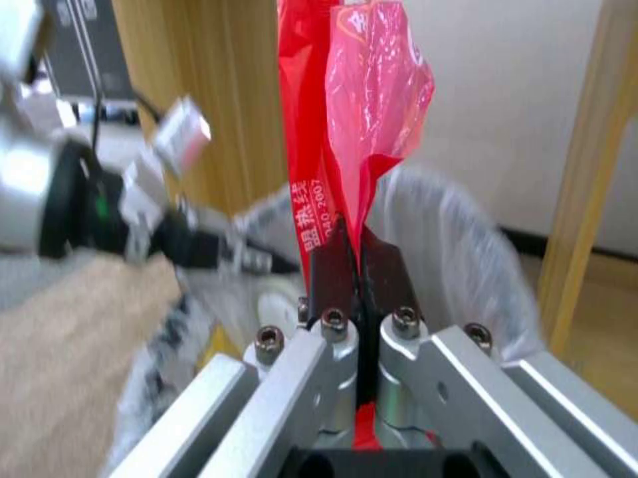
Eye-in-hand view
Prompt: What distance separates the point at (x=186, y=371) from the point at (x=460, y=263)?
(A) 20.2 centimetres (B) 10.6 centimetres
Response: (A) 20.2 centimetres

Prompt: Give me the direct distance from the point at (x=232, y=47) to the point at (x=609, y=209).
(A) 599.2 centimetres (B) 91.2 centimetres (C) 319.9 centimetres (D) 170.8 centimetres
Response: (B) 91.2 centimetres

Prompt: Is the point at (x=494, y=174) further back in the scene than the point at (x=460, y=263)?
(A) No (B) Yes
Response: (B) Yes

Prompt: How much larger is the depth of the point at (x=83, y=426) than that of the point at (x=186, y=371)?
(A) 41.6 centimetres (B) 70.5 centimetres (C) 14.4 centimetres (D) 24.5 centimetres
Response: (A) 41.6 centimetres

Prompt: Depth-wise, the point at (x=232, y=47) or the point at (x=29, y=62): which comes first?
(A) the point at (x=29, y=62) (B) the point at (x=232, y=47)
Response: (A) the point at (x=29, y=62)

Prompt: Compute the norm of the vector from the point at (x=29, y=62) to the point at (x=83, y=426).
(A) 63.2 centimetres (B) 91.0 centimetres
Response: (A) 63.2 centimetres

